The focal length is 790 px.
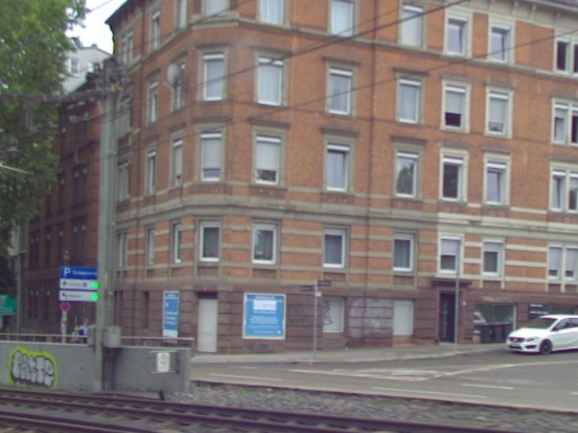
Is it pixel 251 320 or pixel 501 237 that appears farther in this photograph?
pixel 501 237

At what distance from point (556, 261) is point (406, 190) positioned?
898 cm

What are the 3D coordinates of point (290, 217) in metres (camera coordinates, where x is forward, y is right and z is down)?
(34.15, 0.06, 0.07)

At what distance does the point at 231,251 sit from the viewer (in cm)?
3316

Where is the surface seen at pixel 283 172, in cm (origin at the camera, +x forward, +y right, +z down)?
(3430, -18, -181)

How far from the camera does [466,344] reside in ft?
120

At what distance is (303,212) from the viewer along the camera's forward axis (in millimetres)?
34290

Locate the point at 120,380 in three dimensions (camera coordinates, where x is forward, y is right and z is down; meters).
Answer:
(19.26, -4.16, 3.94)

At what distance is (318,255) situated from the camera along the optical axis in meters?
34.5

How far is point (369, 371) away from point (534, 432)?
48.2 ft

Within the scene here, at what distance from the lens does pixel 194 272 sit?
3349cm

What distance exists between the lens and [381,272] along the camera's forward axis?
3535 cm

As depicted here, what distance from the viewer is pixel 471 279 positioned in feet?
121

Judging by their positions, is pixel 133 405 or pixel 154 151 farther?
pixel 154 151

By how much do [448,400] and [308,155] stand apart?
64.9 feet

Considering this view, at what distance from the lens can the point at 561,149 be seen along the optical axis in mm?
39555

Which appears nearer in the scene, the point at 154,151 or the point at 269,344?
the point at 269,344

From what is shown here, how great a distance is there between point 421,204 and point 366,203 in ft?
8.78

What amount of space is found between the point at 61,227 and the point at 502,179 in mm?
28797

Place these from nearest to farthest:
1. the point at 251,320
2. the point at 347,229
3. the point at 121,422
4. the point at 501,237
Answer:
the point at 121,422 < the point at 251,320 < the point at 347,229 < the point at 501,237

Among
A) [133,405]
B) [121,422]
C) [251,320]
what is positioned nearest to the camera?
[121,422]

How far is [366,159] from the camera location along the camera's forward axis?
3579cm

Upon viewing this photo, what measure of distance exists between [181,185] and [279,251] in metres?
5.16
